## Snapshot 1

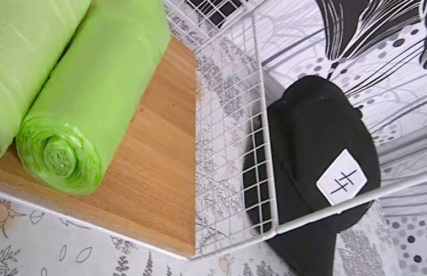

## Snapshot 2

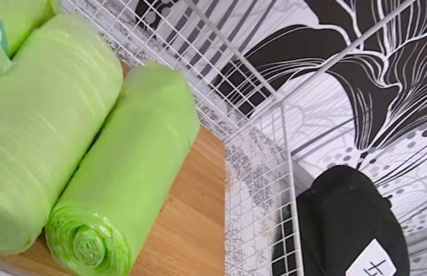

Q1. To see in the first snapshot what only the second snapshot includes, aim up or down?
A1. up

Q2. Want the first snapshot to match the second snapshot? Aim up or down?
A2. up

